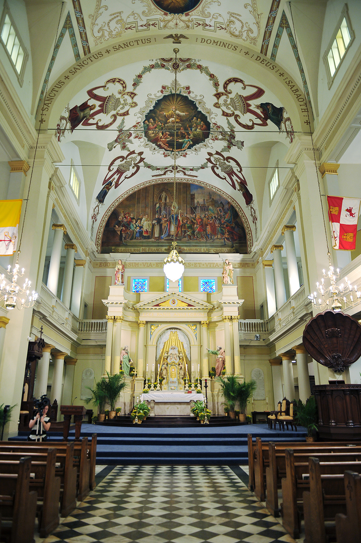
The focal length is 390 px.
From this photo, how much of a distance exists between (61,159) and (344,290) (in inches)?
402

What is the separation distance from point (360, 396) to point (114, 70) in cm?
1358

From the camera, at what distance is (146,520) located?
15.9 feet

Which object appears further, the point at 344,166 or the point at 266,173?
the point at 266,173

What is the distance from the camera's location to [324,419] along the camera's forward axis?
939 centimetres

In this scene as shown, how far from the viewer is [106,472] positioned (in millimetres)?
7869

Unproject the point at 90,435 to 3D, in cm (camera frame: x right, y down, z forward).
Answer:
(-259, 469, 1123)

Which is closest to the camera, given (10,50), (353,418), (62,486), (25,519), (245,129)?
(25,519)

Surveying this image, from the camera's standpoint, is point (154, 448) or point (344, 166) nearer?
point (154, 448)

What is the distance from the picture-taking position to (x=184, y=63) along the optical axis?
49.9ft

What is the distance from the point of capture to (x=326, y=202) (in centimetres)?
1222

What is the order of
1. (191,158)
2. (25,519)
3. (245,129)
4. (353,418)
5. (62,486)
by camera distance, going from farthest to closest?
(191,158) → (245,129) → (353,418) → (62,486) → (25,519)

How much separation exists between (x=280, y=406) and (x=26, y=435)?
9.30 meters

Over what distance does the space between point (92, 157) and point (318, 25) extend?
10993mm

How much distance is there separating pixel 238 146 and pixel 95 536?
17.1m

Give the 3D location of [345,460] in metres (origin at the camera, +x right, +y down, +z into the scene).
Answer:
(1.98, 2.27, 4.72)

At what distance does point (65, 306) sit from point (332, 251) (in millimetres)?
11179

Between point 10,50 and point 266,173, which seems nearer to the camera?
point 10,50

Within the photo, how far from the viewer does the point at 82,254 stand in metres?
20.1

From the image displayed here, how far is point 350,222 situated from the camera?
982 cm

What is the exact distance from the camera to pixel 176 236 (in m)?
22.3

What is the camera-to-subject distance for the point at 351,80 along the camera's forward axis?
10.1 metres

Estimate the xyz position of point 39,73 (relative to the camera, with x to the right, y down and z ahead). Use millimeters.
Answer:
(-4517, -6334, 12569)
